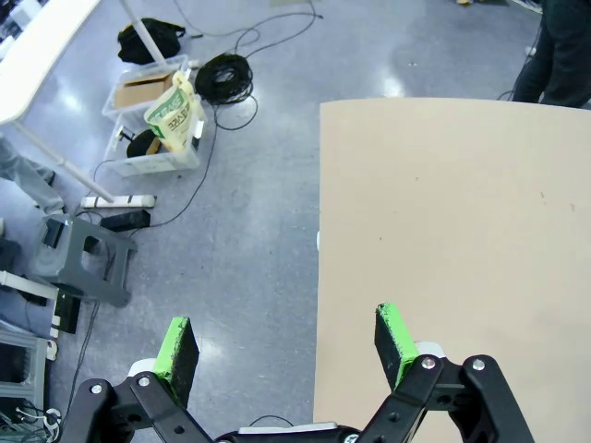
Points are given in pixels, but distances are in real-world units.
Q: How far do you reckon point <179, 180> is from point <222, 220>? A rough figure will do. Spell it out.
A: Thirty-eight centimetres.
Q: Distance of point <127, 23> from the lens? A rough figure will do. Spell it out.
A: Two hundred fifty-two centimetres.
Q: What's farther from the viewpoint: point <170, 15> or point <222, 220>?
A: Point <170, 15>.
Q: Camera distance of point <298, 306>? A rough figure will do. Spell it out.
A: One hundred thirty-eight centimetres.
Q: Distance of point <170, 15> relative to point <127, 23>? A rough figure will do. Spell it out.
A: Sixty-one centimetres.
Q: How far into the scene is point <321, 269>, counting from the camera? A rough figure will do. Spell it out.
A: Forty-one centimetres.
